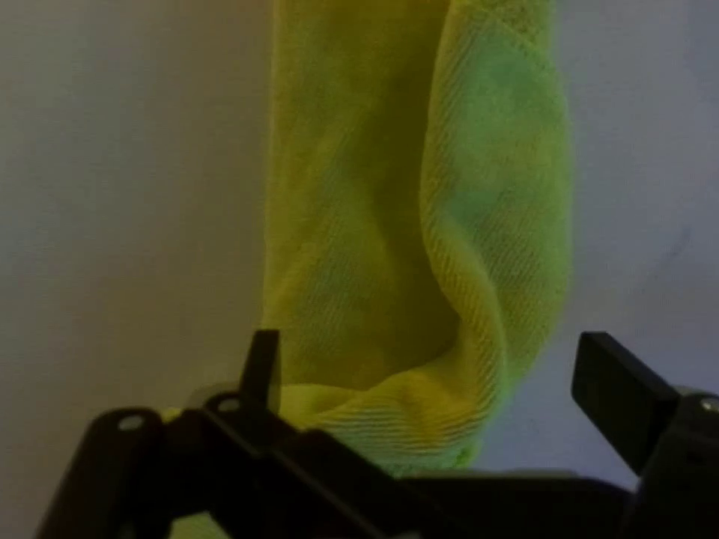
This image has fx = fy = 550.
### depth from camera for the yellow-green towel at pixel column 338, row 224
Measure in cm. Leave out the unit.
19.7

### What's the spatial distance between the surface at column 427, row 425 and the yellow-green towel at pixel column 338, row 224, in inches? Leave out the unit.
2.9

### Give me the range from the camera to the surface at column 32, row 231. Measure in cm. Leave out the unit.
23.3

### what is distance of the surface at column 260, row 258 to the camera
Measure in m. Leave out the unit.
0.227

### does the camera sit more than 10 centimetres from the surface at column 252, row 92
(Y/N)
Y

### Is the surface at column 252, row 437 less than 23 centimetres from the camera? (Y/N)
Y

